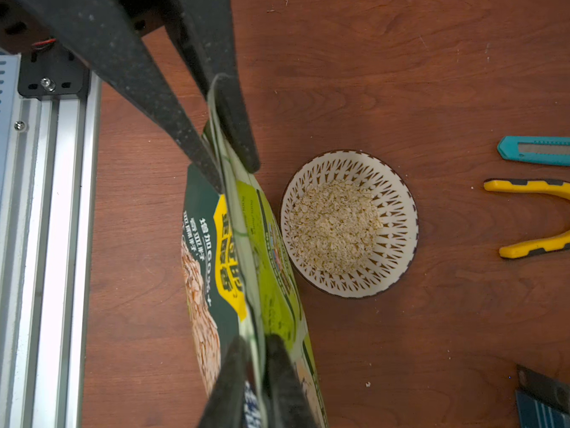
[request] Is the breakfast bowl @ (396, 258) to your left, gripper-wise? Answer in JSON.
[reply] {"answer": false}
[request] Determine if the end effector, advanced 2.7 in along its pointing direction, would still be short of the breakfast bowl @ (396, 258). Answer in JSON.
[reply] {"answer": true}
